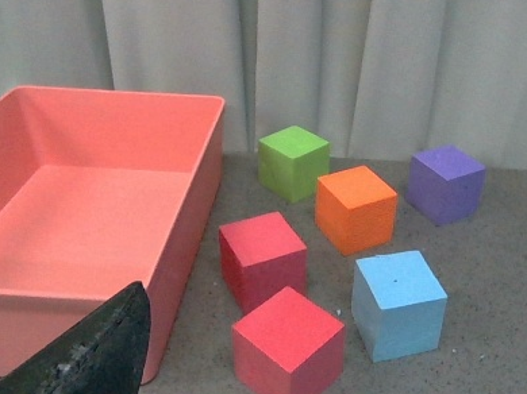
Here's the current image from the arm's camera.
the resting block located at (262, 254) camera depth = 45.4 cm
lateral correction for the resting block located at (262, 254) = Left
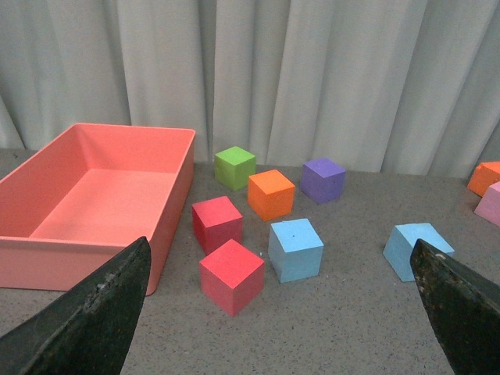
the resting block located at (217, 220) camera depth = 45.6 cm
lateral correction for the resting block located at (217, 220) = Left
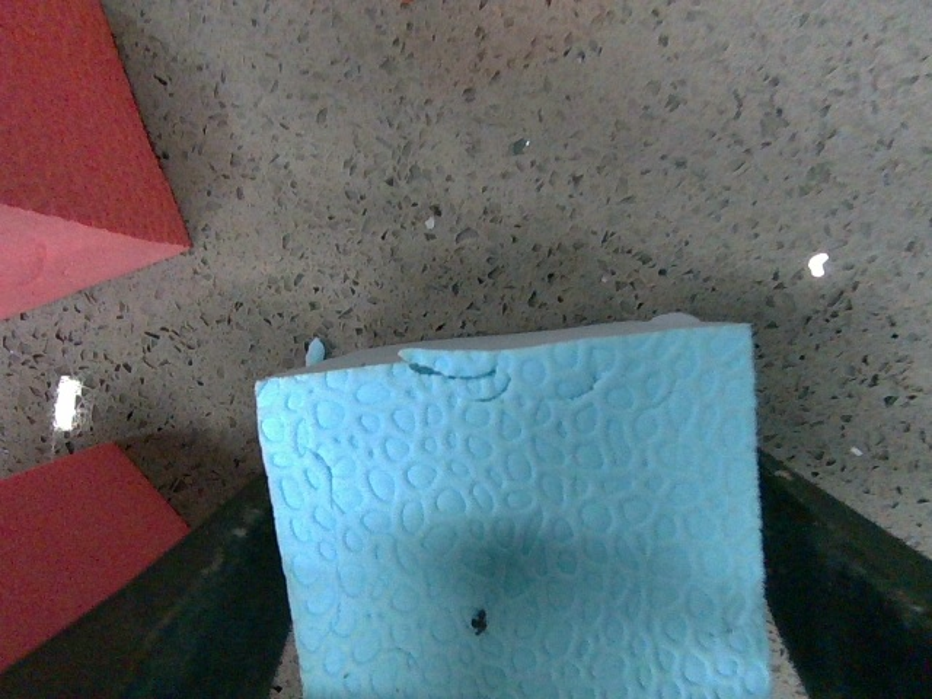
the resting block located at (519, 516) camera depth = 6.6 cm
